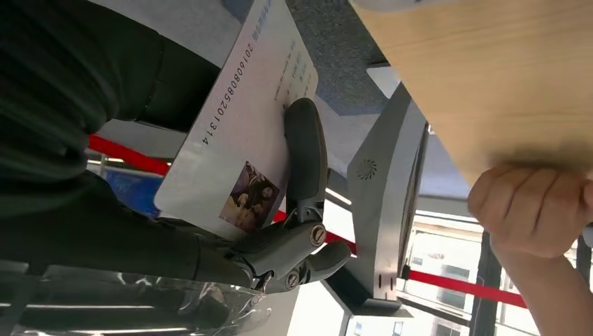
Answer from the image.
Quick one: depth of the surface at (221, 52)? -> 1757 mm.
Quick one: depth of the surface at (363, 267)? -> 1122 mm.
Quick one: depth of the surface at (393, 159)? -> 1225 mm.
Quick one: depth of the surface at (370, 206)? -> 1204 mm.
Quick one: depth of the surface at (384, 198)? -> 1188 mm.
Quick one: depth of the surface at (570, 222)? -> 243 mm.
